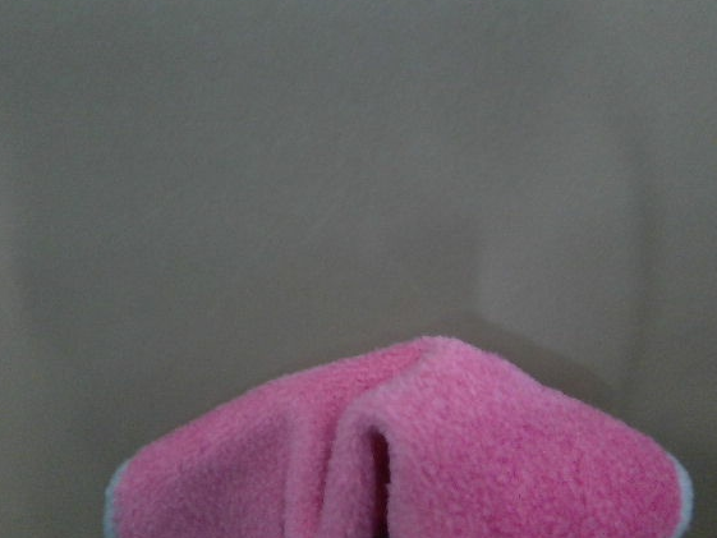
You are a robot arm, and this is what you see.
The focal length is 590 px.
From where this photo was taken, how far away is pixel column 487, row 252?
6.7 in
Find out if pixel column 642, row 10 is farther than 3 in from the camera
yes
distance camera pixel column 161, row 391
7.0 in
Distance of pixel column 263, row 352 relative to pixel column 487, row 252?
2.8 in
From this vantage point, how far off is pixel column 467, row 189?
6.6 in
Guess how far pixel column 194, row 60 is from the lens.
6.2 in
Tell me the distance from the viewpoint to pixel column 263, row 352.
6.9 in
